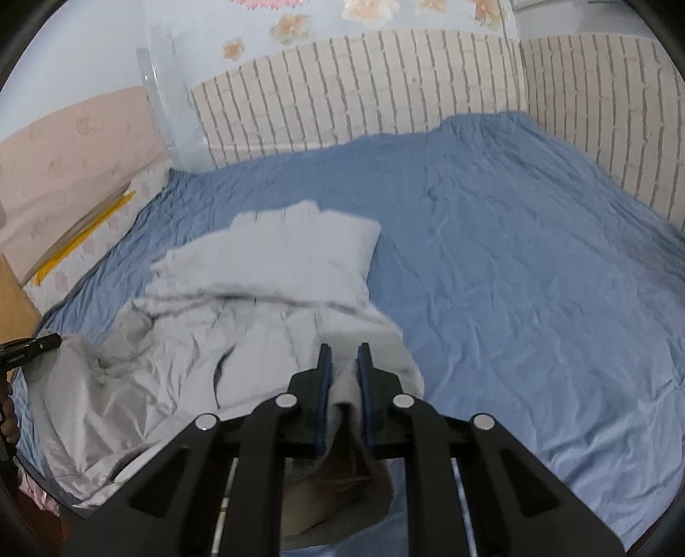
Input: Camera-to-spot at pixel column 233, row 94 range?
Output: The camera is 103.3cm from the spot at pixel column 233, row 94.
Input: Depth-wise, which is further back, the spot at pixel column 234, row 354 or the spot at pixel column 221, row 163?
Output: The spot at pixel column 221, row 163.
Input: Please tell me whether the spot at pixel column 513, row 381 or the spot at pixel column 160, row 175 is farther from the camera.
Output: I'd go with the spot at pixel column 160, row 175.
Input: Camera-to-spot at pixel column 196, row 88 range?
Output: Close to 97.5cm.
